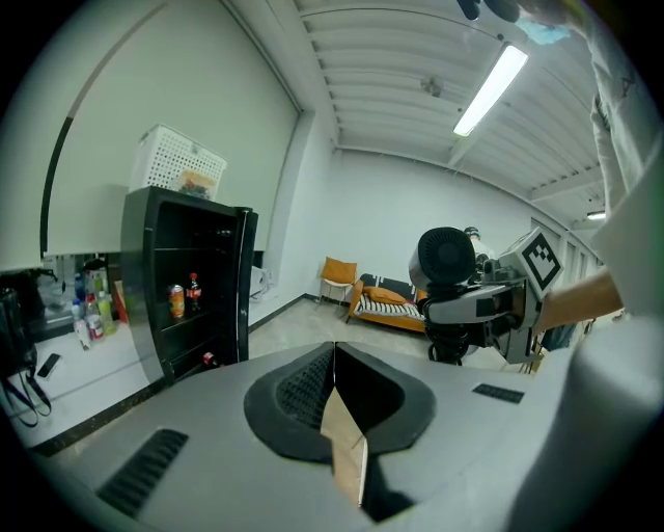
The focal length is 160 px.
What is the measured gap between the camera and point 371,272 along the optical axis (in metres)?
2.48

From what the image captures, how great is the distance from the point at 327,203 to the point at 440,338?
2.60 meters

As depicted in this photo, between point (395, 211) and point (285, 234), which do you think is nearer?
point (285, 234)

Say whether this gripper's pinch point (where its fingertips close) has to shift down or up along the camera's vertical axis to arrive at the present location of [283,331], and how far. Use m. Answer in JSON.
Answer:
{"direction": "down", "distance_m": 0.664}

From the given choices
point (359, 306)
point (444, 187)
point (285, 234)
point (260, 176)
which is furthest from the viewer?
point (444, 187)

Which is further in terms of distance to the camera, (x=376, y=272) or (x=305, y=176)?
(x=376, y=272)

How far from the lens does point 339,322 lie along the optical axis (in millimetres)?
2003

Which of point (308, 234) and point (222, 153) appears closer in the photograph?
point (222, 153)

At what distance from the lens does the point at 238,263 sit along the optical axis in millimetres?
602

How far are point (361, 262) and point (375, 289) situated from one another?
24.01 inches

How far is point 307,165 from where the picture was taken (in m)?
1.71

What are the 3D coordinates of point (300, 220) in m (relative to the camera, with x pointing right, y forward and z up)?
(-0.400, 1.882, 0.531)

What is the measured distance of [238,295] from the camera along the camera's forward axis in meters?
0.62

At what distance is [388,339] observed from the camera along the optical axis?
1770mm

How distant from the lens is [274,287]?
1.66 m

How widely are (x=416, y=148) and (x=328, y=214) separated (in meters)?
1.89

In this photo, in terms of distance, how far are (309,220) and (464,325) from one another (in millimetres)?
2145

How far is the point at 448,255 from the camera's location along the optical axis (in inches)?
6.42

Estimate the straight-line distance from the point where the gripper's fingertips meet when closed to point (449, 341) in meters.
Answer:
0.15

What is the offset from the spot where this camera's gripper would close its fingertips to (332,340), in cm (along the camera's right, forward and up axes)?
(-1.0, 147.0, -76.5)

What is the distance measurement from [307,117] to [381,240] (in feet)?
6.59

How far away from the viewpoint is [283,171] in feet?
5.21

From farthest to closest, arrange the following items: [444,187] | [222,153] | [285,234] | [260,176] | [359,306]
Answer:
[444,187] → [359,306] → [285,234] → [260,176] → [222,153]

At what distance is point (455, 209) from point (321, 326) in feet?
9.12

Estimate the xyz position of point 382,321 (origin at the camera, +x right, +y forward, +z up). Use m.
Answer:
(0.624, 1.865, -0.730)

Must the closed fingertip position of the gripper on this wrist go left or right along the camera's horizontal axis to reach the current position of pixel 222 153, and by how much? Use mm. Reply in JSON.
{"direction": "left", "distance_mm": 790}

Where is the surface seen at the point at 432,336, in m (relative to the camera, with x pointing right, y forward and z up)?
(0.131, 0.177, -0.096)
